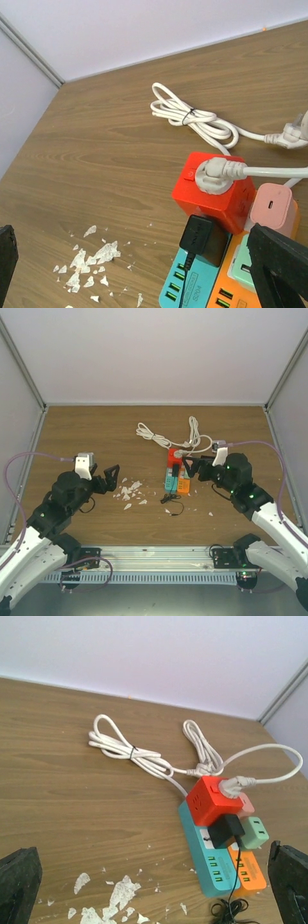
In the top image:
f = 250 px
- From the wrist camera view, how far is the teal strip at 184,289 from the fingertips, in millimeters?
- 183 mm.
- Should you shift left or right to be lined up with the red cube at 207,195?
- Right.
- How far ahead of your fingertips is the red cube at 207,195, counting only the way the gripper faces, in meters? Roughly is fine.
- 0.12 m.
